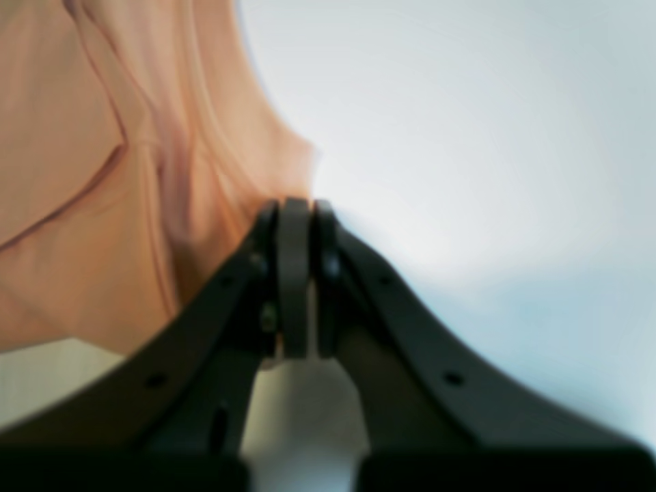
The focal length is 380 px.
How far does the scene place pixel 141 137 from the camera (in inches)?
5.15

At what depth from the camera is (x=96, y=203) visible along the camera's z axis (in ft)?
0.451

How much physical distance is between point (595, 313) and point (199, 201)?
0.425 ft

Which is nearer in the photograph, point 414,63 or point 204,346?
point 204,346

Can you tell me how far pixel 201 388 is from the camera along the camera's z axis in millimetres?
60

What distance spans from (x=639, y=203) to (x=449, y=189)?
0.173 ft

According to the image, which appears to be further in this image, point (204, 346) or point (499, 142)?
point (499, 142)

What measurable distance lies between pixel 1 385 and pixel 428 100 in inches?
7.99

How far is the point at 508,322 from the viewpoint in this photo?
0.119m

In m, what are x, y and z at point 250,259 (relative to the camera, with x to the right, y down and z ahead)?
(-0.019, 0.003, 0.089)

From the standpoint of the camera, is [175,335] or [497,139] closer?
[175,335]

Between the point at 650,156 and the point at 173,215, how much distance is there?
15.0cm

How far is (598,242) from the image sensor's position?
0.378 ft

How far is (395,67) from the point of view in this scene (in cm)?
13.3

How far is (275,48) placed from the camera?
5.55 inches

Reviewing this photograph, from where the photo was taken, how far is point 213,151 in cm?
13.0

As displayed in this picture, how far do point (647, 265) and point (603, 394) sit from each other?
0.039 m

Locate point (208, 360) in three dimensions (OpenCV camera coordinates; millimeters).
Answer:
(-20, 19, 62)

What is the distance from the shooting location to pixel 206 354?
0.063 meters

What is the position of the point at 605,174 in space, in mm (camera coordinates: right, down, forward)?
(82, -21, 116)

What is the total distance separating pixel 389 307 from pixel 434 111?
0.267 ft
